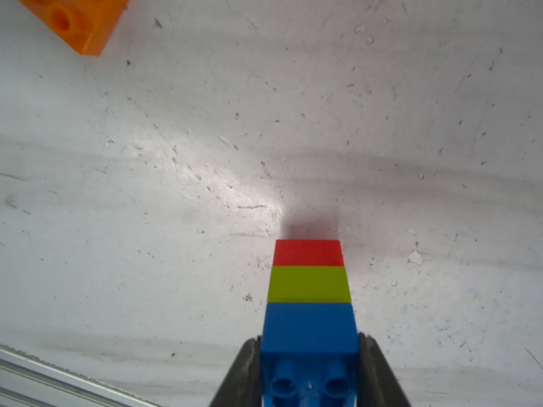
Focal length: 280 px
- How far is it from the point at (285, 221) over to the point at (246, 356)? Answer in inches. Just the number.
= 2.7
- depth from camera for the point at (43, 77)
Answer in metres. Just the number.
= 0.137
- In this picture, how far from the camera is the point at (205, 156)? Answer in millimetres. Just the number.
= 138
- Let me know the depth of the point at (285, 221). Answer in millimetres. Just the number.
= 144
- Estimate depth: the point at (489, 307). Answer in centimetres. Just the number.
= 14.3
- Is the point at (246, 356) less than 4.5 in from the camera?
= Yes
